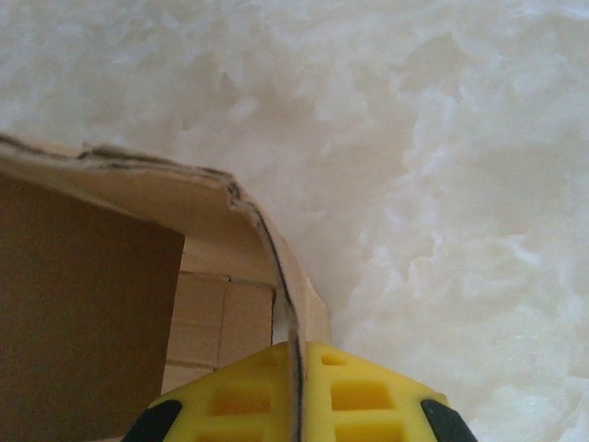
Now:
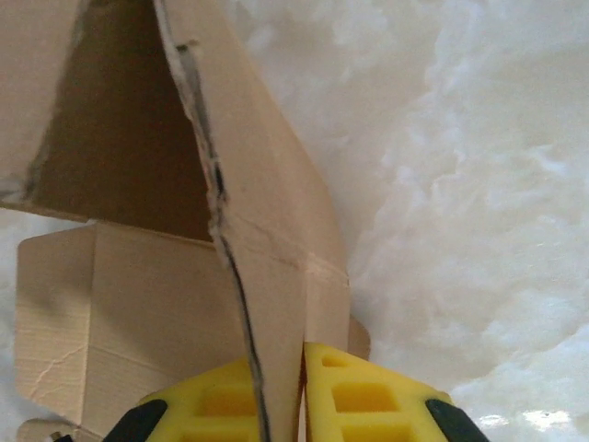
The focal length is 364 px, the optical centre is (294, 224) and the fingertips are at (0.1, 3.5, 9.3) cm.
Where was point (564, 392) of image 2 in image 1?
out of view
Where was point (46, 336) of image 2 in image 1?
out of view
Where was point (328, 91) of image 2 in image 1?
[307, 164]
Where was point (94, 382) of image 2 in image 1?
out of view
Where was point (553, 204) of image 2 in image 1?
[530, 296]
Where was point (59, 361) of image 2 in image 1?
out of view
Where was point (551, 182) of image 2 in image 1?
[527, 273]
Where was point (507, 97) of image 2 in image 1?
[482, 185]
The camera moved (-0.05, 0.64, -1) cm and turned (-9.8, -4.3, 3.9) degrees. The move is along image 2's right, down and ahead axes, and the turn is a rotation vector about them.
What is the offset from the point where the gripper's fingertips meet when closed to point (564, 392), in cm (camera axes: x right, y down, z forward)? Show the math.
In image 1: out of view, so can't triangulate
Depth by eye ≈ 17.2 cm
Right of the camera ≈ 13.0 cm
Down from the camera ≈ 8.1 cm
Offset = (right, down, depth) − fingertips = (13.0, 8.1, 17.2) − (0.1, 3.5, 9.3) = (12.9, 4.6, 7.9) cm
Between the fingers? no
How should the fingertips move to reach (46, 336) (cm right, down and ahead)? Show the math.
In image 1: out of view, so can't triangulate
Depth by eye ≈ 23.9 cm
Right of the camera ≈ -16.6 cm
Down from the camera ≈ 7.4 cm
Offset = (right, down, depth) − fingertips = (-16.6, 7.4, 23.9) − (0.1, 3.5, 9.3) = (-16.7, 3.9, 14.6) cm
Between the fingers? no
